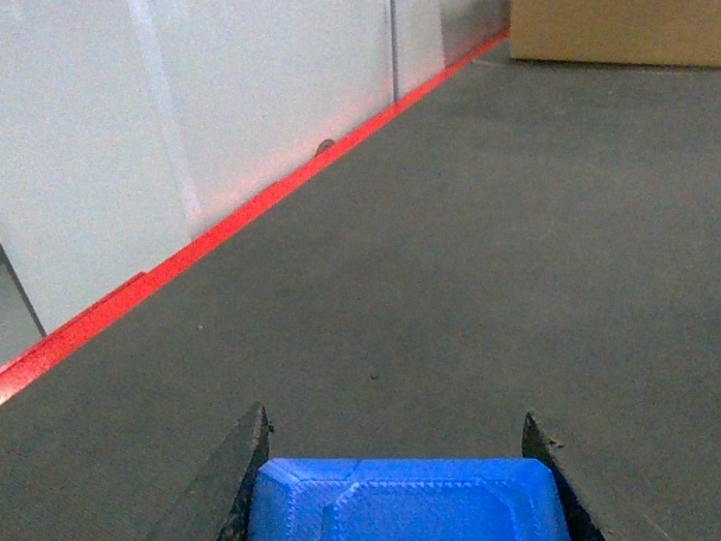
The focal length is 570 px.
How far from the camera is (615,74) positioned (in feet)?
3.76

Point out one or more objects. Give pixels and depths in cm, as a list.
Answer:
- red strip [175,267]: 63.8 cm

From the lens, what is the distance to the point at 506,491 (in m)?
0.07

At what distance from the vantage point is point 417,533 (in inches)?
2.63

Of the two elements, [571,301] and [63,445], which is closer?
[63,445]

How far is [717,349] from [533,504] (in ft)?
1.52

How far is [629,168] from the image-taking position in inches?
29.96

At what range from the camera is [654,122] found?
2.965 ft

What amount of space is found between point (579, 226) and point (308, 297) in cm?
32.1

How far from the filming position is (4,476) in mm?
389

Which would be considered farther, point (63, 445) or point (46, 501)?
point (63, 445)

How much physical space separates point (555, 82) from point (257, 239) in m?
0.77

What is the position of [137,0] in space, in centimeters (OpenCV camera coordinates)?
(-23.3, -28.2, 58.9)

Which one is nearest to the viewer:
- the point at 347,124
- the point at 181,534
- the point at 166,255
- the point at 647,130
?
the point at 181,534

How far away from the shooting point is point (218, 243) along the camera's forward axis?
680 mm

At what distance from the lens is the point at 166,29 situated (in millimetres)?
623

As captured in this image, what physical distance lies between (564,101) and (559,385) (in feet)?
2.49

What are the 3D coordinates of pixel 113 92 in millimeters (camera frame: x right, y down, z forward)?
(-288, -208, 652)
